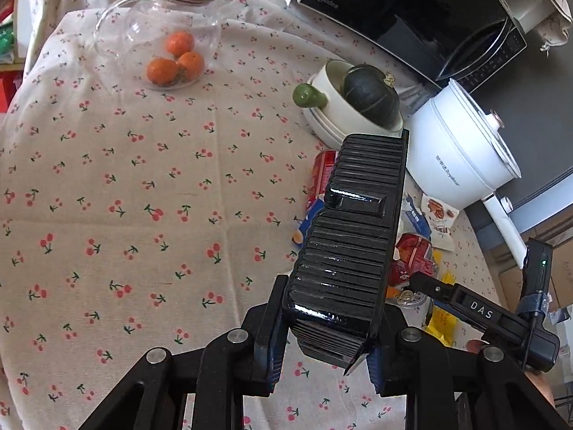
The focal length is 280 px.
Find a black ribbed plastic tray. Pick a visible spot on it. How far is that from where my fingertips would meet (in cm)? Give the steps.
Where the fingertips would meet: at (325, 284), depth ~ 13.1 cm
Black ribbed plastic tray: at (352, 242), depth ~ 9.2 cm
Forward = object depth - fingertip depth = 9.2 - 13.1 = -3.9 cm
Right of the fingertips ~ 0.9 cm
Down from the fingertips ~ -2.5 cm
Total distance = sqrt(forward**2 + right**2 + down**2) = sqrt((-3.9)**2 + 0.9**2 + (-2.5)**2) = 4.7 cm
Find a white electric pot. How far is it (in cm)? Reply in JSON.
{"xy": [464, 148], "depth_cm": 40.8}
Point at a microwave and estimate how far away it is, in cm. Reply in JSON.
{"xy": [406, 0], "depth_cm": 33.8}
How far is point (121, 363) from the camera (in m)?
0.135
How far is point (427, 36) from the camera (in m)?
0.414
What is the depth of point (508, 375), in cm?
5.1
